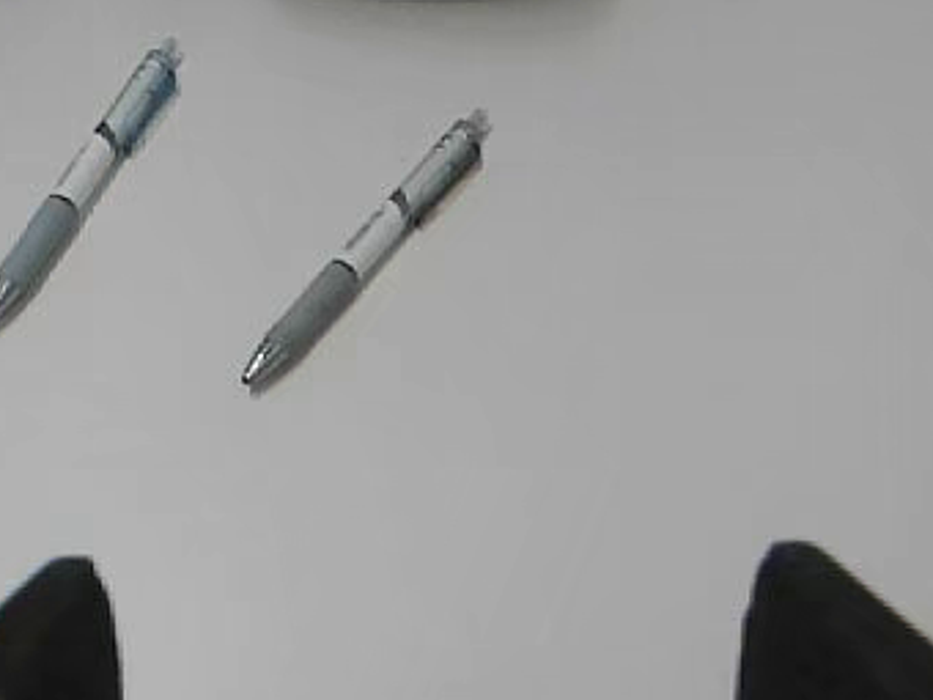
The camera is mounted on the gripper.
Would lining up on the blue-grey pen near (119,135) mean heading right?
No.
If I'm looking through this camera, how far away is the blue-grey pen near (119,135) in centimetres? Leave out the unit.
48.5
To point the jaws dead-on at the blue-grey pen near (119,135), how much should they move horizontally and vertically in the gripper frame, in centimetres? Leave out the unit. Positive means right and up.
(-10.7, -4.9)
